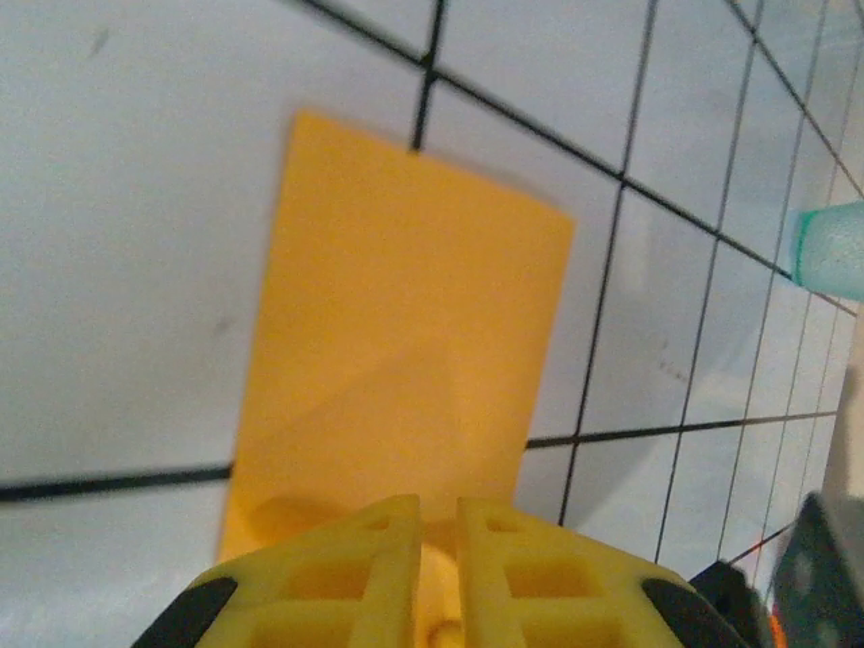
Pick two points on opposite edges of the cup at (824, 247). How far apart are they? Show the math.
Physical size ~ 5.8 cm
Opposite edges: (824, 207), (824, 294)
Size in the image = 294 - 207 = 87 px
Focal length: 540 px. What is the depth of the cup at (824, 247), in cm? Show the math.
Distance = focal length * physical size / size in the image = 540 * 5.8 / 87 = 36.0 cm
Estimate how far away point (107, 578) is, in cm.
10.0
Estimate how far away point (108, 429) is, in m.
0.10
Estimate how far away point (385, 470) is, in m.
0.14
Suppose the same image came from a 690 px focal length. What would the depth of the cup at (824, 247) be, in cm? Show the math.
Distance = focal length * physical size / size in the image = 690 * 5.8 / 87 = 46.0 cm
